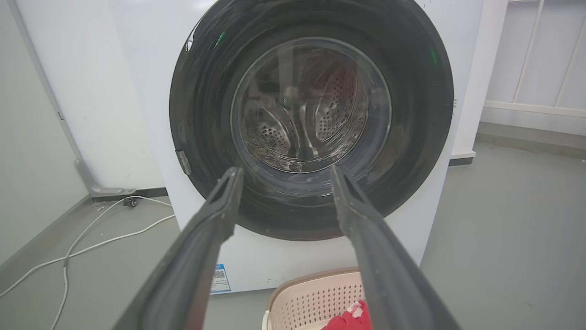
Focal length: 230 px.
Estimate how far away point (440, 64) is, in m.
0.35
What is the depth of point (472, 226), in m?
0.81
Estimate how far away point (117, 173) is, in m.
1.07
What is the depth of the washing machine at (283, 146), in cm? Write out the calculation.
Real size ≈ 60.1 cm
Edge pixels: (152, 146), (451, 146)
Size in pixels = 451 − 152 = 299 px
Distance from the camera = focal length × real size ÷ size in pixels = 230 × 60.1 ÷ 299 = 46.2 cm
